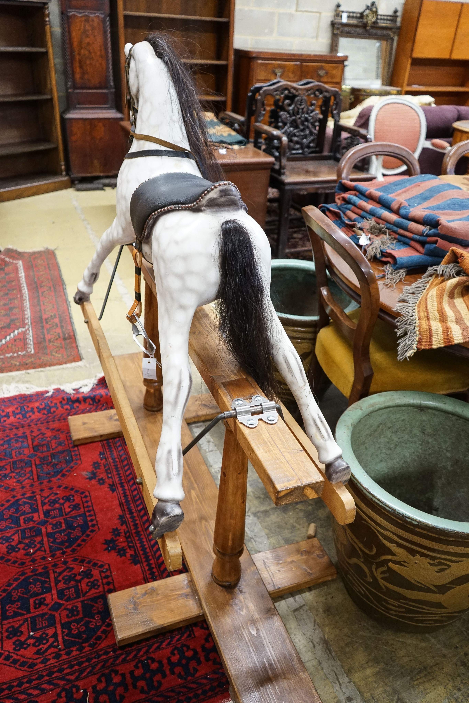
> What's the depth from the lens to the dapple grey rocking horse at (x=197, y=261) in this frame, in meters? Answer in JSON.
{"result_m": 1.2}
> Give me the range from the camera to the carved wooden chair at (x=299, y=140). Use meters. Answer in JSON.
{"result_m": 3.8}
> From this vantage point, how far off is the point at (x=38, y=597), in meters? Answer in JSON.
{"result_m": 1.6}
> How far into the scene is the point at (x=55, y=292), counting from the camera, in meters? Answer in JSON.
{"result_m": 3.1}
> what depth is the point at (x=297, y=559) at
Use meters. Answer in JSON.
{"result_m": 1.7}
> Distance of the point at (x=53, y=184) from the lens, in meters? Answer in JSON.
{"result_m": 4.7}
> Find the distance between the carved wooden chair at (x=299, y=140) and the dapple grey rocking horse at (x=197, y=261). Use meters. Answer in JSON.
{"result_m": 2.8}
